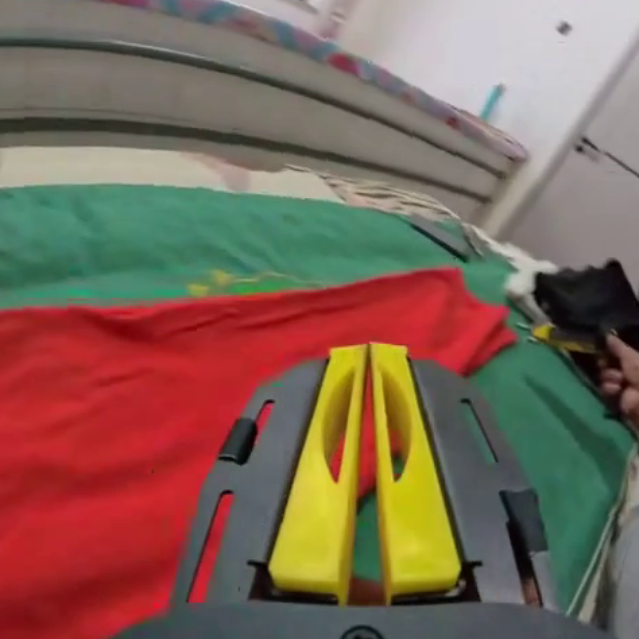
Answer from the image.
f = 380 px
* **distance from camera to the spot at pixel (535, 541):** 5.8cm
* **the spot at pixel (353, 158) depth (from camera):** 150.9cm
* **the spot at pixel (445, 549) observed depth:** 6.0cm
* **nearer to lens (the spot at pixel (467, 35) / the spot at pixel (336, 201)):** the spot at pixel (336, 201)
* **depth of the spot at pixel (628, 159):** 164.4cm
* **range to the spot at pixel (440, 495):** 7.1cm
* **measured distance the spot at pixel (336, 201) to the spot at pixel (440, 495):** 76.8cm
